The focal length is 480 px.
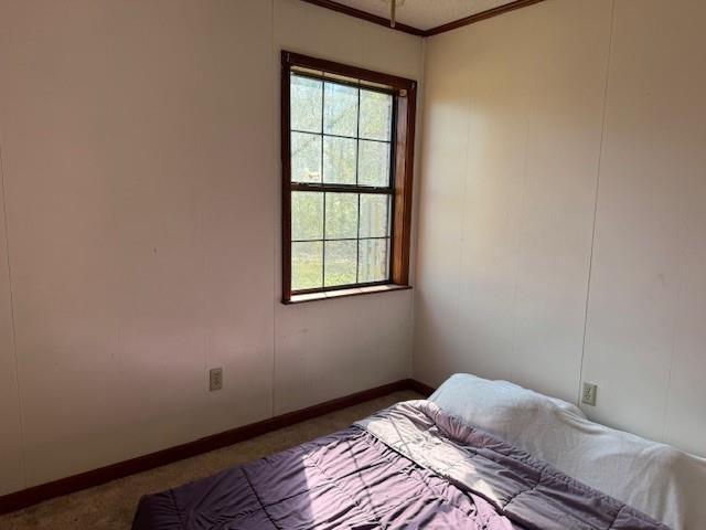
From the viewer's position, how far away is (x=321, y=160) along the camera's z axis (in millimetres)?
2908

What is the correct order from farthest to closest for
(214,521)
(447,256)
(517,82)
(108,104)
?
(447,256) → (517,82) → (108,104) → (214,521)

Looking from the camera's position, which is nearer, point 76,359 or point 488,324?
point 76,359

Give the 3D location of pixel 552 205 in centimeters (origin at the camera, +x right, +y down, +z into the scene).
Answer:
(108, -32, 259)

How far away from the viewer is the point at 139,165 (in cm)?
223

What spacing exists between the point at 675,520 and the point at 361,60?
274cm

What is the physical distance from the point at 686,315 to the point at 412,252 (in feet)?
5.55

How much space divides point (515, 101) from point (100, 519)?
293cm

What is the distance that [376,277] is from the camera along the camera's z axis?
132 inches

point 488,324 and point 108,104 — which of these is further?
point 488,324

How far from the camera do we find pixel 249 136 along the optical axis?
2.55 metres

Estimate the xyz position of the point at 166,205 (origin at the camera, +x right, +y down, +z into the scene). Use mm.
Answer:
(-911, -288, 2320)

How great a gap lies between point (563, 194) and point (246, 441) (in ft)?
7.25

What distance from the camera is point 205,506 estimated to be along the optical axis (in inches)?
68.9

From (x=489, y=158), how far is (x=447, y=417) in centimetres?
154

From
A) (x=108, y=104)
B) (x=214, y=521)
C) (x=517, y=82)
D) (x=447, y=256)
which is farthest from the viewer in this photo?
(x=447, y=256)

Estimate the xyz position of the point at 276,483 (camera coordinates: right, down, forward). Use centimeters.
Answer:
(-31, 87, 190)

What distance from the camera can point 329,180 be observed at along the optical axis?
296 cm

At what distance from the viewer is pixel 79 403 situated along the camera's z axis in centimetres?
220

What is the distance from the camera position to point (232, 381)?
8.68 ft

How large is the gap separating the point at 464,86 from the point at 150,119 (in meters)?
1.87

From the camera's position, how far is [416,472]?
79.2 inches

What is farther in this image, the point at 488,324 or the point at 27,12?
the point at 488,324
